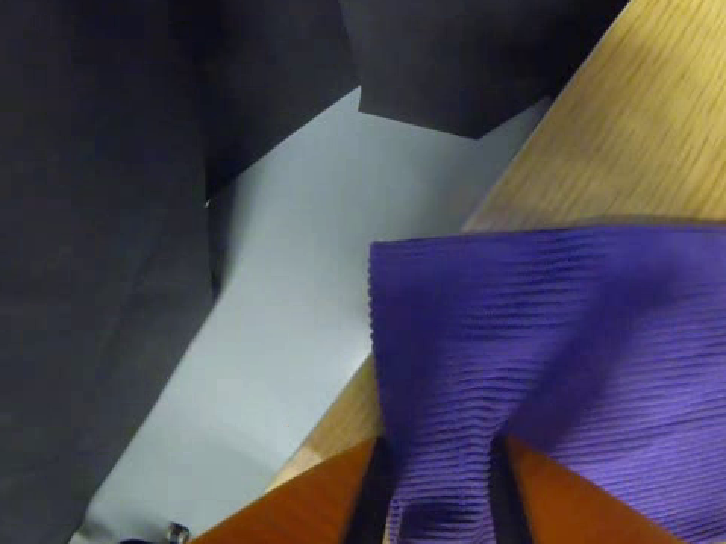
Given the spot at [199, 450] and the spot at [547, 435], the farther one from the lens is the spot at [199, 450].
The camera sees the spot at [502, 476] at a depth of 4 inches.
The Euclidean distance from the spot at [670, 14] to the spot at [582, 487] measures 7 inches.
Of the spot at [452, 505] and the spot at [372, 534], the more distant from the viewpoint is the spot at [452, 505].
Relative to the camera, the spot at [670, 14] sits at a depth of 5 inches.
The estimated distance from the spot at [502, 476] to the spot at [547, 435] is 1 inch.
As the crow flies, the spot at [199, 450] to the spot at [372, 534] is 35 inches.
